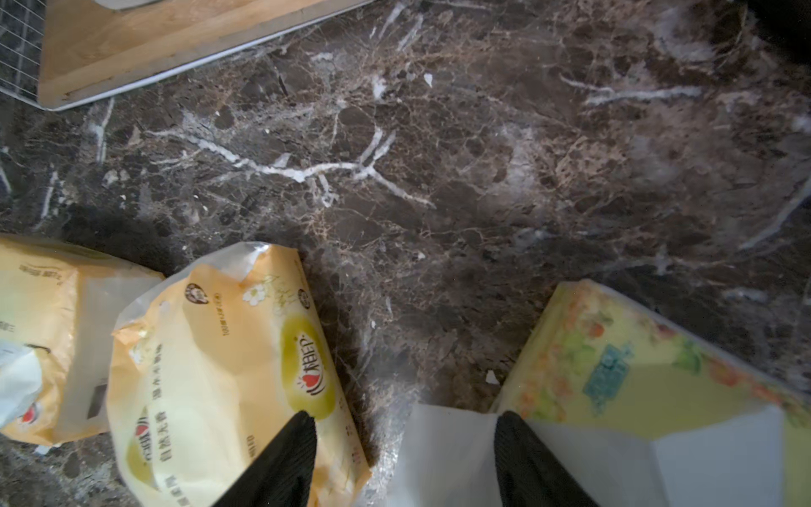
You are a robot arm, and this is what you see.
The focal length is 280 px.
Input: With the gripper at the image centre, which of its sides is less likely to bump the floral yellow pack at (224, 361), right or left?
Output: right
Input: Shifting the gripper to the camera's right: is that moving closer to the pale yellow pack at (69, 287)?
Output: no
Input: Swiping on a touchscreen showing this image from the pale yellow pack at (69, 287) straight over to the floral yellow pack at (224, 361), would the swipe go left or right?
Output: right
